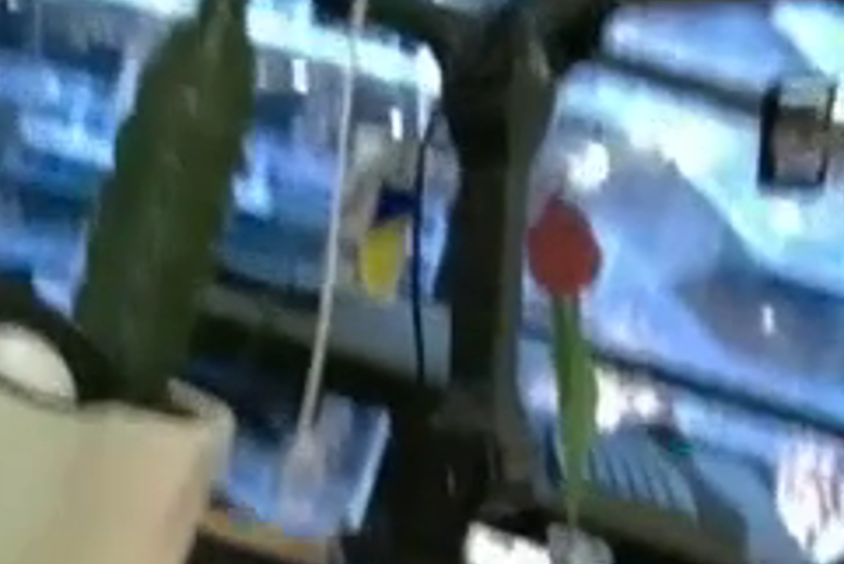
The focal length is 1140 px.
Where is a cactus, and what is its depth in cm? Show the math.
Position in the image: (183, 141)
Edge pixels: (123, 128), (241, 162)
Span in the image = sqrt((241 - 123)**2 + (162 - 128)**2) = 123 px
Physical span ~ 6.5 cm
Distance from the camera = focal length * physical span / span in the image = 1140 * 6.5 / 123 = 60.2 cm
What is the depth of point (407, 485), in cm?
76.7
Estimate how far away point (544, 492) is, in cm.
76.1
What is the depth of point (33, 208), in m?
3.188
